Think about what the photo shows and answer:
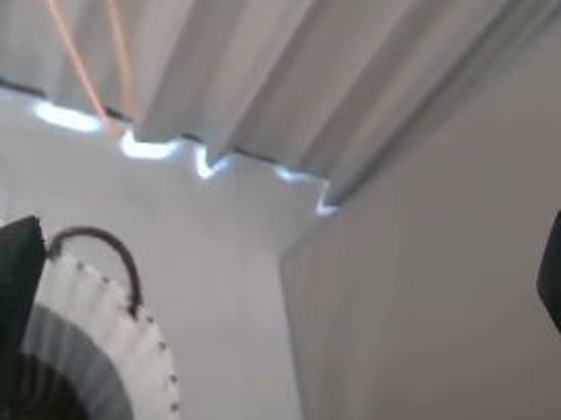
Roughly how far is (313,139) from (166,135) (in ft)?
1.29

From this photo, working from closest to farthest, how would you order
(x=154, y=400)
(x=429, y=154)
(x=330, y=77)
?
1. (x=154, y=400)
2. (x=429, y=154)
3. (x=330, y=77)

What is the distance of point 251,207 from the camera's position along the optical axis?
69.89 inches

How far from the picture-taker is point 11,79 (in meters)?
1.59

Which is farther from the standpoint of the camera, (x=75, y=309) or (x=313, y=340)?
(x=313, y=340)

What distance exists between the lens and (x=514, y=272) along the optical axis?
1.14 metres

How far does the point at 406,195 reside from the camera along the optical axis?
1.42 m

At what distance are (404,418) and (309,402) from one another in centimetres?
29.4

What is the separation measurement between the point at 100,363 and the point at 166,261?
572 millimetres

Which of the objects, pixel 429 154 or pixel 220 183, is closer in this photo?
pixel 429 154

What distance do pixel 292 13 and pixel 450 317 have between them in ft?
2.34

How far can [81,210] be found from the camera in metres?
1.51

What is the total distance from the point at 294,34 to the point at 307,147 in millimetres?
405

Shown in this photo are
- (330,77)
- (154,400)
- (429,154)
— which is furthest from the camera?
(330,77)

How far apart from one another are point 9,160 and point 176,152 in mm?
434

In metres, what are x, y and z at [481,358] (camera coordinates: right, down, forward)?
(0.341, 0.256, 1.142)

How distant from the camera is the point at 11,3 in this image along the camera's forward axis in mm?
1426

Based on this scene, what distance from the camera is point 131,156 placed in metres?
1.67

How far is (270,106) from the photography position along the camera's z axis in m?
1.73

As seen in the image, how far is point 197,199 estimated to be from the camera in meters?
1.70

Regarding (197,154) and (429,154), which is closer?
(429,154)

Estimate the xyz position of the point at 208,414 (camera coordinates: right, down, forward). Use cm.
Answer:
(-15.3, 42.9, 136.0)

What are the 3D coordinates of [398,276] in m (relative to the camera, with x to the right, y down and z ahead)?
(0.237, 0.138, 1.369)
